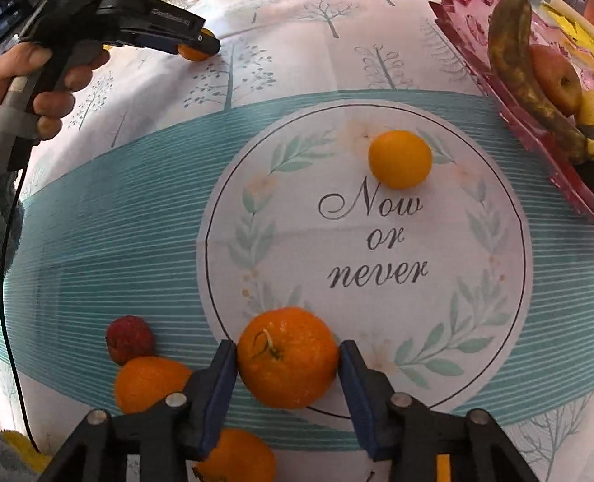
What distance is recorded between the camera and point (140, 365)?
10.8 cm

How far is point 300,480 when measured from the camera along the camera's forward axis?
0.106m

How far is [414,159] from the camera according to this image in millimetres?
127

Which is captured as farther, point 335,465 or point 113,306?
point 113,306

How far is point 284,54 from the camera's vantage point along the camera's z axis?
0.212 meters

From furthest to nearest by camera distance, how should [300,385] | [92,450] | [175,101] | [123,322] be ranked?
[175,101], [123,322], [300,385], [92,450]

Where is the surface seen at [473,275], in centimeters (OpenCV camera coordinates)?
(9.6, 1.6, 12.7)

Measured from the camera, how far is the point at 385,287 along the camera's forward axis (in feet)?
0.440

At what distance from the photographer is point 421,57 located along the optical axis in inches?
7.37

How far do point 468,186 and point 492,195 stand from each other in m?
0.017

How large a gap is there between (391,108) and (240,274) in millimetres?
151

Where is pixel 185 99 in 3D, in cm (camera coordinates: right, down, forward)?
(-9.9, -13.2, 21.5)

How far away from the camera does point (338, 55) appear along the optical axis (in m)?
0.200

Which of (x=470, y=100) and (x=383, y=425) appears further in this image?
(x=470, y=100)

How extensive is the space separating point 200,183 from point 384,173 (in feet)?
0.383

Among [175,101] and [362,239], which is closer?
[362,239]

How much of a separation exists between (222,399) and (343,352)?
0.171ft

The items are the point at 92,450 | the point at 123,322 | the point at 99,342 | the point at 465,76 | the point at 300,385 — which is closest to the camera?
the point at 92,450

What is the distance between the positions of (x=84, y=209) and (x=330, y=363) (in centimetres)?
24.6

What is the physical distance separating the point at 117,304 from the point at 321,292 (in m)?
0.140

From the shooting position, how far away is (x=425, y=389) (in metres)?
0.113

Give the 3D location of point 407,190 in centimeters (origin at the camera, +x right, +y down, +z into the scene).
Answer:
(6.3, -3.1, 14.9)

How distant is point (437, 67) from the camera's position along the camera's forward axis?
0.593 feet
